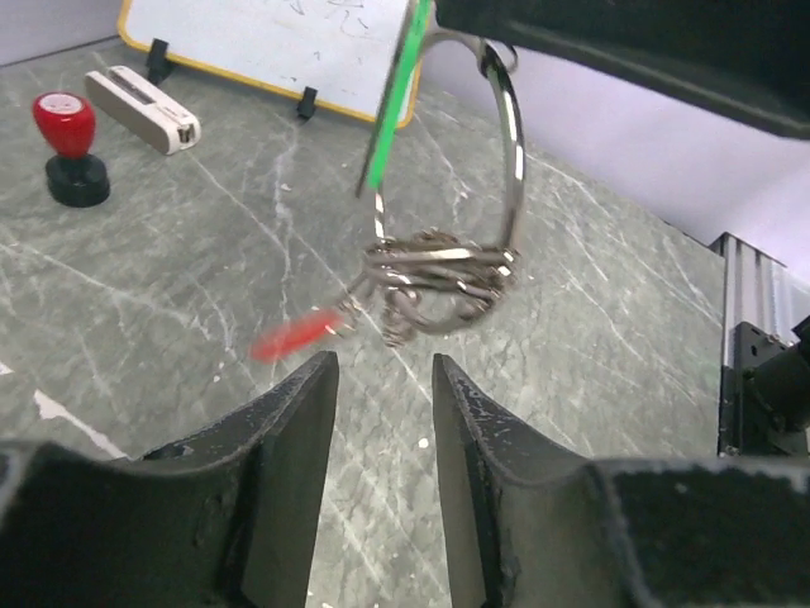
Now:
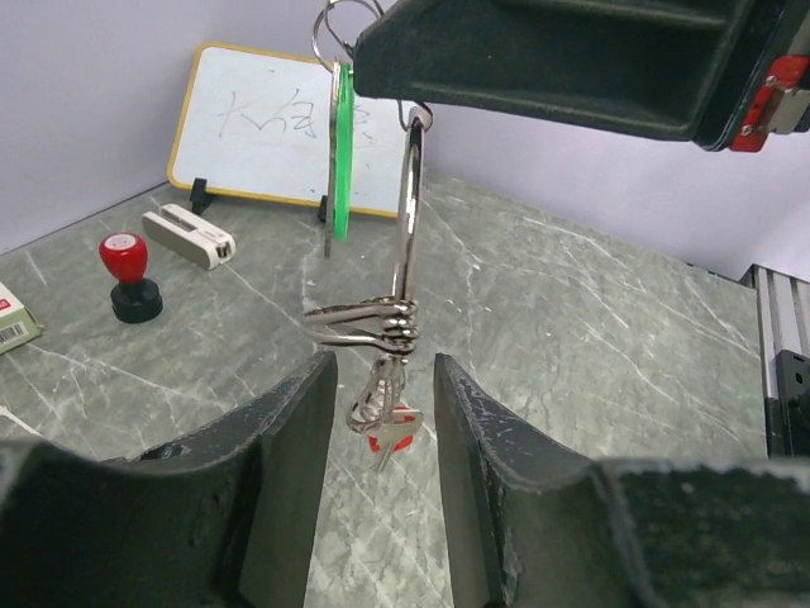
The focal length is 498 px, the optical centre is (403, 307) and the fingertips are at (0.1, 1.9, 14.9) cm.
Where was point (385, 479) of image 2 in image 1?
[358, 414]
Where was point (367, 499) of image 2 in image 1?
[339, 434]
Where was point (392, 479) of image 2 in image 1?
[366, 415]
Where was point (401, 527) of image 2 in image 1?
[373, 466]
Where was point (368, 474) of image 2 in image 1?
[341, 408]
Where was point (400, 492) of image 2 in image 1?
[373, 429]
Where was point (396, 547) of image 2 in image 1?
[367, 487]
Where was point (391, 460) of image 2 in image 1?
[365, 395]
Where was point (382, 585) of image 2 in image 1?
[351, 525]
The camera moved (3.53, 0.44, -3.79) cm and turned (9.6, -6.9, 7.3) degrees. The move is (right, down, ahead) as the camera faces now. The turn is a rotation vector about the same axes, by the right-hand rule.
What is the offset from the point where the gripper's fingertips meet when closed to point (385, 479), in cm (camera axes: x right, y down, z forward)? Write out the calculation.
In image 1: (358, 414)
Lens distortion: small
With the camera's turn undone = (358, 414) rotated by (-9.6, 6.9, -7.3) degrees = (437, 506)
Disparity in x = 437 − 385 = 52 px
Pixels from centre = 437 − 403 = 34 px
Depth = (focal length × move right − pixels from centre × move ahead) / disparity = (498 × 3.53 − 34 × (-3.79)) / 52 = (1757.94 − (-128.86)) / 52 = 1886.8 / 52 = 36.3 cm
Right of the camera = (x − centre x) × depth / focal length = (385 − 403) × 36.3 / 498 = -1.3 cm
Down from the camera = (y − centre y) × depth / focal length = (479 − 307) × 36.3 / 498 = 12.5 cm
Offset = (right, down, depth) − fingertips = (-1.3, 12.5, 36.3) − (0.1, 1.9, 14.9) = (-1.4, 10.6, 21.4) cm
Between the fingers? no
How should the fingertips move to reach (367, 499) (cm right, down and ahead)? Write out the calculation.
In image 1: (339, 434)
Lens distortion: small
With the camera's turn undone = (339, 434) rotated by (-9.6, 6.9, -7.3) degrees = (420, 530)
Disparity in x = 420 − 367 = 53 px
Pixels from centre = 420 − 403 = 17 px
Depth = (focal length × move right − pixels from centre × move ahead) / disparity = (498 × 3.53 − 17 × (-3.79)) / 53 = (1757.94 − (-64.43)) / 53 = 1822.37 / 53 = 34.4 cm
Right of the camera = (x − centre x) × depth / focal length = (367 − 403) × 34.4 / 498 = -2.5 cm
Down from the camera = (y − centre y) × depth / focal length = (499 − 307) × 34.4 / 498 = 13.3 cm
Offset = (right, down, depth) − fingertips = (-2.5, 13.3, 34.4) − (0.1, 1.9, 14.9) = (-2.6, 11.4, 19.5) cm
Between the fingers? no
